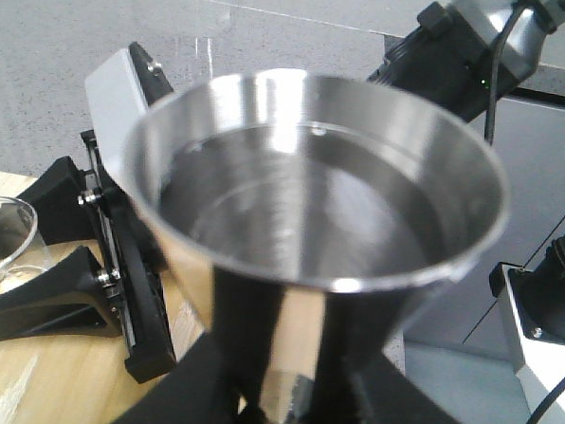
Is point (559, 400) further away from the camera than point (423, 245)?
Answer:
yep
depth of point (173, 51) relative to point (200, 348), how much more
Use mm.
Answer:
roughly 444 millimeters
Depth reading at point (302, 214)? Use mm.
Answer:
roughly 113 millimeters
Are the camera and point (59, 190) separated by more than 130 millimeters?
Answer:
yep
How far would I have to move to get from point (302, 214) to point (59, 190) in a straight line? Use mm.
Answer:
roughly 189 millimeters
is point (111, 230) further away than 300 millimeters from cam
Answer:
nope
